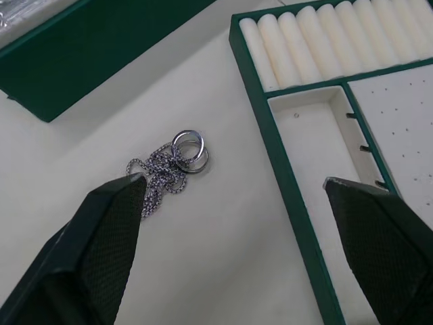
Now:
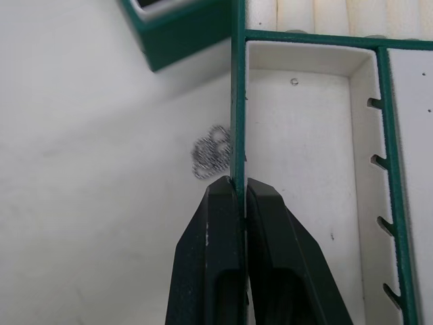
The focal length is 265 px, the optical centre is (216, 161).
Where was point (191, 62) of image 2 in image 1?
[84, 96]
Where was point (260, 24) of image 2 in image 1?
moved
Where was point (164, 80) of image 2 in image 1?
[58, 124]
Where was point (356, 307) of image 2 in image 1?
out of view
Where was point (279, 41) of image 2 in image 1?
moved
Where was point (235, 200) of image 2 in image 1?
on the gripper
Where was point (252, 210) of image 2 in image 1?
on the gripper
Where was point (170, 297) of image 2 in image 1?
on the gripper
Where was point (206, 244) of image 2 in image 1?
on the gripper
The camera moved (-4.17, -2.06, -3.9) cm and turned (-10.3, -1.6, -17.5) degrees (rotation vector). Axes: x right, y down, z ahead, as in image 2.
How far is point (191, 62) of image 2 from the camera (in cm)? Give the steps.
Match in image 1: (84, 96)
Lens distortion: small
With the camera's turn undone = (84, 96) rotated by (10.3, 1.6, 17.5) degrees = (118, 5)
Parallax in x = 118 - 191 = -73 px
Pixels from centre = 118 - 216 = -98 px
Depth = (focal length * move right - pixels from centre * move ahead) / parallax = (265 * (-4.17) - (-98) * (-3.9)) / (-73) = (-1105.05 - 382.2) / (-73) = -1487.25 / (-73) = 20.4 cm
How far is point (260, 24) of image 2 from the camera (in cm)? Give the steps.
Match in image 1: it moved, so can't triangulate
Depth by eye ≈ 11.3 cm
